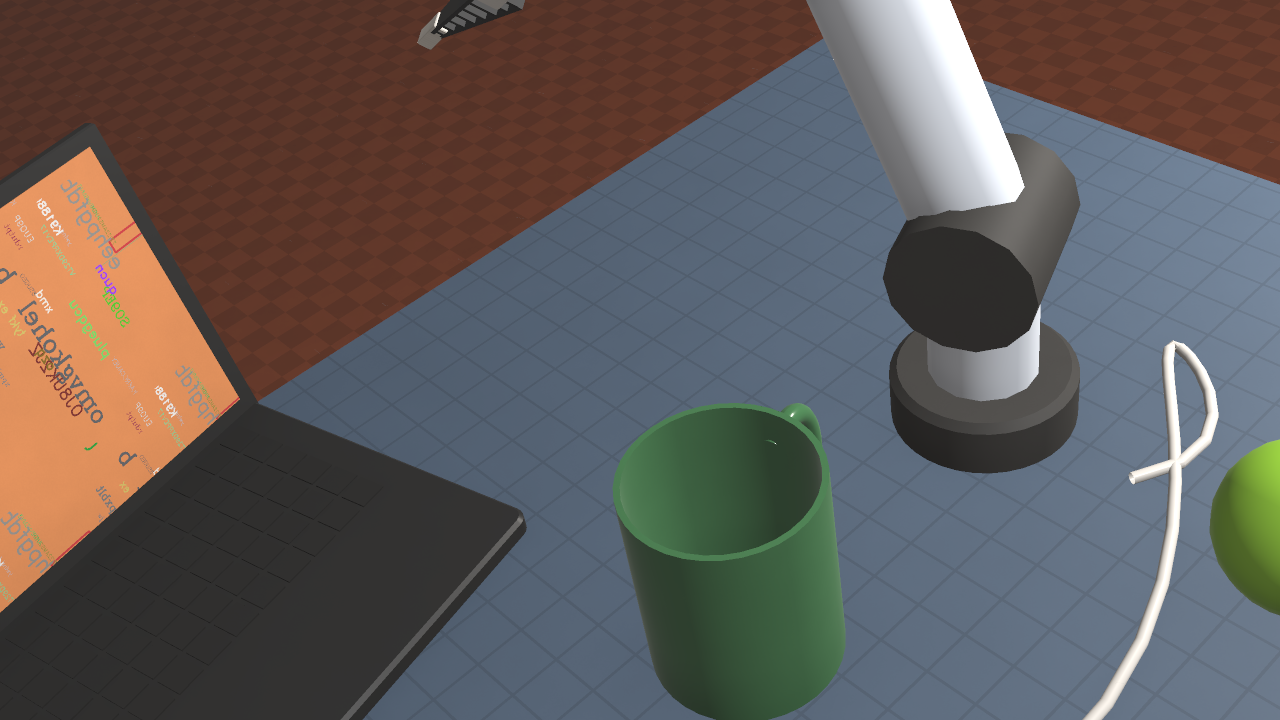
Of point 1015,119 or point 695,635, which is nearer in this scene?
point 695,635

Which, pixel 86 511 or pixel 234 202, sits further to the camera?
pixel 234 202

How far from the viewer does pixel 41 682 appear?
0.713 meters

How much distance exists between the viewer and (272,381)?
2.158m

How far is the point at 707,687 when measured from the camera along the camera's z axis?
0.638 m

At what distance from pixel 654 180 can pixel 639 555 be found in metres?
0.427

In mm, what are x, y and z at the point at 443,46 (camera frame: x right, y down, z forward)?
(-382, -610, 2859)

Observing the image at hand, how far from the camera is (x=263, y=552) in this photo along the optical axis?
756mm

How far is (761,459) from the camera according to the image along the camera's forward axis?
66.0cm

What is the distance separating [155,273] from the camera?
789 millimetres

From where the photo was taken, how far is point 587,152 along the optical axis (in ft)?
8.180

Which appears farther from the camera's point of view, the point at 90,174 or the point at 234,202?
the point at 234,202

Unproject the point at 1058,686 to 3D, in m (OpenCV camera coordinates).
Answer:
(0.182, 0.142, 0.639)

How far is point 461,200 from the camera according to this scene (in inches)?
96.14

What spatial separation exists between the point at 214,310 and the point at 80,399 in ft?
5.251

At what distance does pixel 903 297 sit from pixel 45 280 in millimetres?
426

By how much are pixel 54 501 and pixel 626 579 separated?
0.300 m
